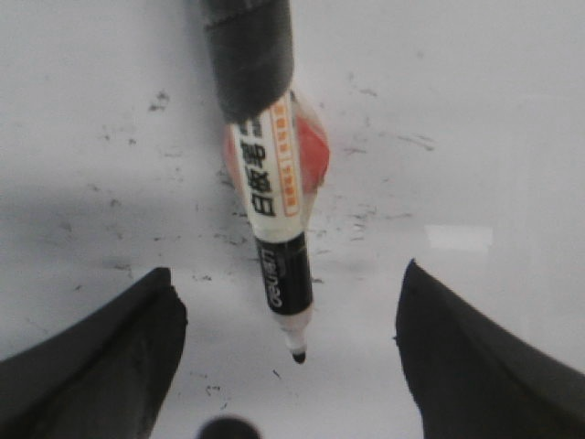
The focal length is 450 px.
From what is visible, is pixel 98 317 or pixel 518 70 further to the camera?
pixel 518 70

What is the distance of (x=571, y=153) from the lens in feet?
0.44

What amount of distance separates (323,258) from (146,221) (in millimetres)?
62

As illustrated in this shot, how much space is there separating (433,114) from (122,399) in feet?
0.34

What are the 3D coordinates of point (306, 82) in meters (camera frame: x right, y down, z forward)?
(0.004, -0.032, 0.124)

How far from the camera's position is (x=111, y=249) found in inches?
6.18

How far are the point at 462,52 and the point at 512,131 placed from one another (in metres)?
0.03

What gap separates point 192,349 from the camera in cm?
18.7

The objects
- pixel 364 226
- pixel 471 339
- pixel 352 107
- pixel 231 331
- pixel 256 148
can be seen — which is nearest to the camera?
pixel 471 339

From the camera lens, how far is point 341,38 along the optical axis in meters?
0.12

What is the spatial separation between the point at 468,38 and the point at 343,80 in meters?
0.03

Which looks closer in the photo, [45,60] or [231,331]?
[45,60]

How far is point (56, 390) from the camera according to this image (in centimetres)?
6.4

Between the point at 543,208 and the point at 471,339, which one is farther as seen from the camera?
the point at 543,208

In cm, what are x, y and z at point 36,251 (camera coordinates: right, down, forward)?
(-9.0, 1.8, 15.8)

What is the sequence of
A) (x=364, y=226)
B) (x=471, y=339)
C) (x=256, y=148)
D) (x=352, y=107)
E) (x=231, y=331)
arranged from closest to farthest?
(x=471, y=339) < (x=256, y=148) < (x=352, y=107) < (x=364, y=226) < (x=231, y=331)

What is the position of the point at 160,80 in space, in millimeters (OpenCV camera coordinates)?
(-36, -33, 124)

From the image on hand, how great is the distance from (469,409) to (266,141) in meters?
0.07

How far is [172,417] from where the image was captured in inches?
8.44

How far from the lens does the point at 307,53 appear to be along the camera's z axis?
0.392 feet

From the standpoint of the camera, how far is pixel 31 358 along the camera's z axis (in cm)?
7.2

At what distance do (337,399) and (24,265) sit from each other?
0.14 meters

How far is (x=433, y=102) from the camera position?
127 millimetres
